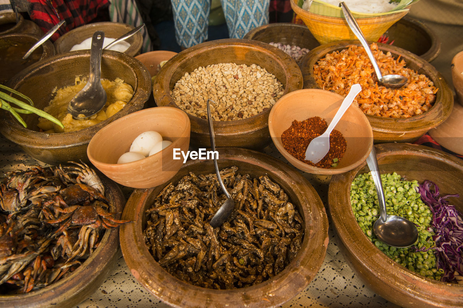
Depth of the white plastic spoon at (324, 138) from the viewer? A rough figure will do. Its depth is about 0.52 metres.
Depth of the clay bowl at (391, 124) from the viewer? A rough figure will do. Its depth is about 0.54 metres.
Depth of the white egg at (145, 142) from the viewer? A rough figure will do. Its depth is about 0.49 metres.
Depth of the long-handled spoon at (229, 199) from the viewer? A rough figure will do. Its depth is about 0.49 metres.
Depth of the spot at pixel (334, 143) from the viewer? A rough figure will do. Its depth is about 0.53 metres.
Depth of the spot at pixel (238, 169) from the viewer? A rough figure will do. Its depth is about 0.55 metres.
